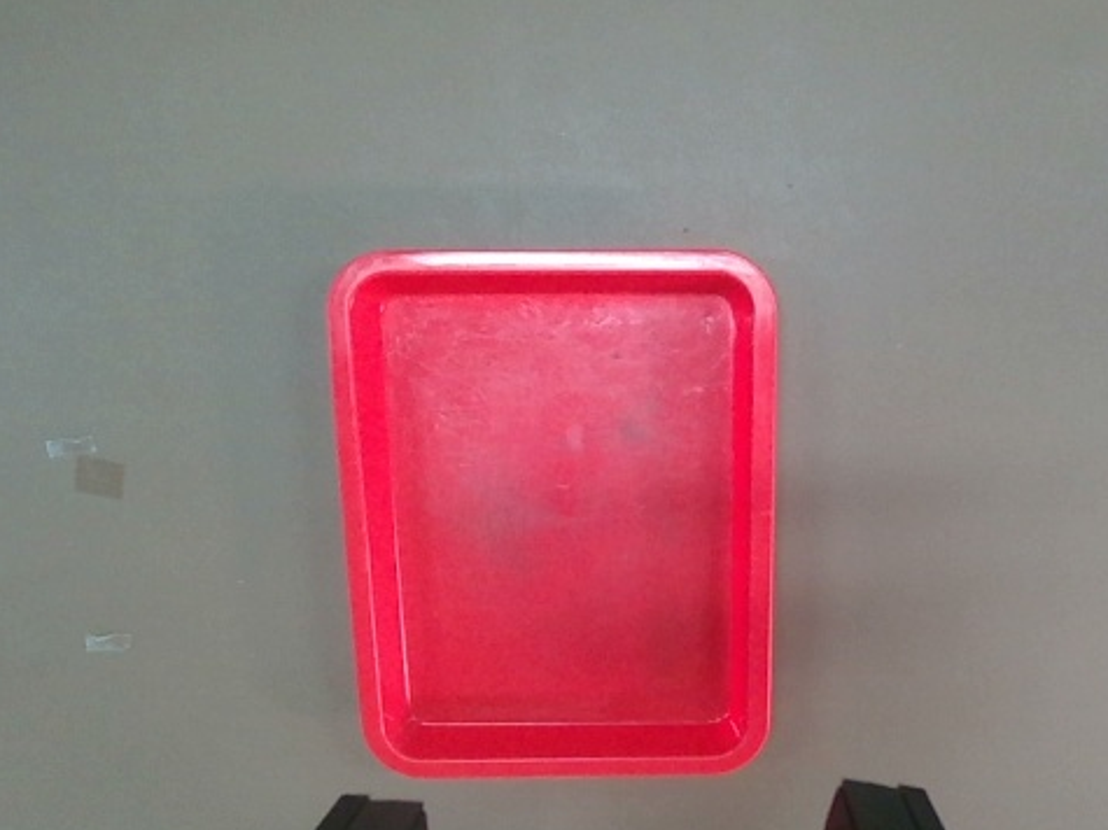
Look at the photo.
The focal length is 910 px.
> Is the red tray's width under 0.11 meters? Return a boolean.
False
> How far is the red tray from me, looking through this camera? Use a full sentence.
The red tray lies at roughly 0.585 meters from the camera.
